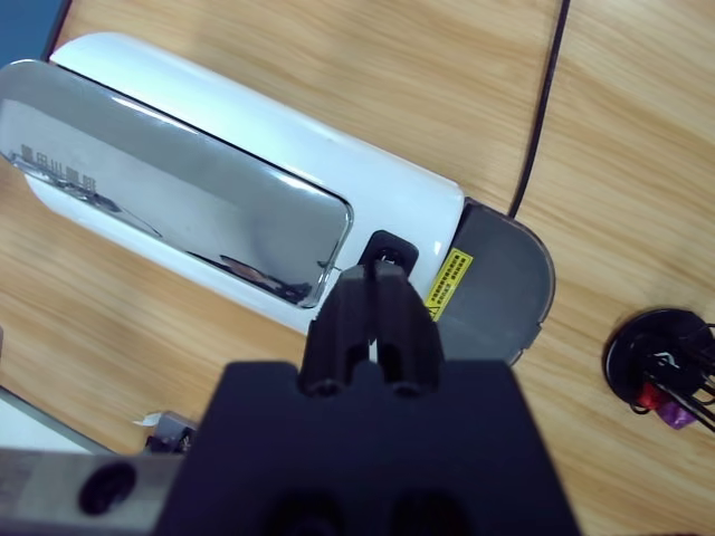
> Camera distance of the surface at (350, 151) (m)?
It's 0.140 m away.
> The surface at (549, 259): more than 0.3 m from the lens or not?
No
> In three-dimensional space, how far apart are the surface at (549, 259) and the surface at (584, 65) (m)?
Just about 0.248 m.
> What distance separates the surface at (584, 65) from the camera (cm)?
It's about 30.1 cm away.
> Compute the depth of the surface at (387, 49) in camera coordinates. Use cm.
The depth is 31.8 cm.
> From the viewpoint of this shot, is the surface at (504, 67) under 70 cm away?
Yes
